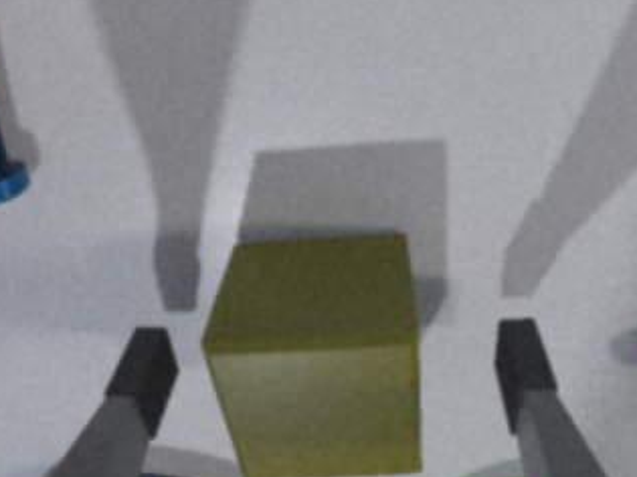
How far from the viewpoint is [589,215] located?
0.104 metres

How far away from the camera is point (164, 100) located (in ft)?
0.325

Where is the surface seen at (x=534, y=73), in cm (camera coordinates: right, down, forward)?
(3.5, -2.8, 9.2)

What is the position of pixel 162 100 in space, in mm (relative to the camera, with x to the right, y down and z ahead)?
(-27, -24, 99)

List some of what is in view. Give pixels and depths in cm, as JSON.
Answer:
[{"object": "block", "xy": [318, 358], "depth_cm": 8.4}]

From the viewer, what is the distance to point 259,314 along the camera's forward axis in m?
0.090

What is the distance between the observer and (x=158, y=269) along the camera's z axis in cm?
11.6

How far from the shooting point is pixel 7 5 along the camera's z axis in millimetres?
91

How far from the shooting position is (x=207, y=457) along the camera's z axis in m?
0.143

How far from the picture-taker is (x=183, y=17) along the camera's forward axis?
0.092 meters

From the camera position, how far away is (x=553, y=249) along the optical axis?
108 mm
